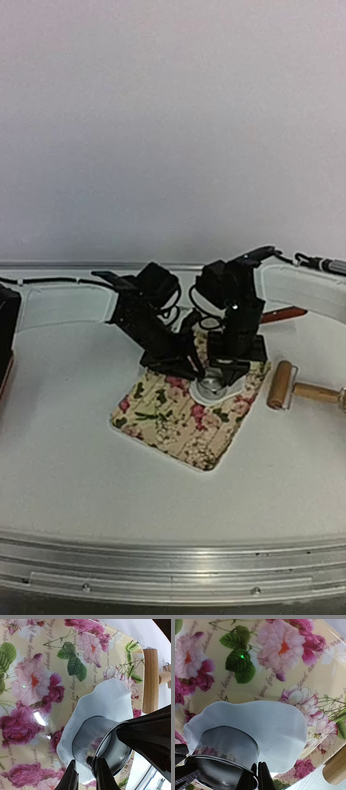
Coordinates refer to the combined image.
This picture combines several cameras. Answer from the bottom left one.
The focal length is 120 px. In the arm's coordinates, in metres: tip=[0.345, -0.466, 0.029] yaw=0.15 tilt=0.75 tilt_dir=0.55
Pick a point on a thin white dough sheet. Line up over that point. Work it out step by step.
Thin white dough sheet: pixel (108, 700)
Where the gripper would land: (75, 755)
Gap right in the image ~ 0.042 m
Gap up in the image ~ 0.047 m
Image right, in the arm's axes = (cos(yaw), sin(yaw)) = (cos(0.15), sin(0.15)) = (0.989, 0.149)
Image up, in the arm's axes = (-sin(yaw), cos(yaw)) = (-0.149, 0.989)
Move = gap right * image right + gap up * image up = 0.042 * (0.989, 0.149) + 0.047 * (-0.149, 0.989) = (0.035, 0.053) m
New position = tip + move = (0.345, -0.466) + (0.035, 0.053) = (0.380, -0.413) m
Distance to move = sqrt(0.035**2 + 0.053**2) = 0.064 m
Lined up to begin with (within 0.02 m)? 0.064 >= 0.02, so no
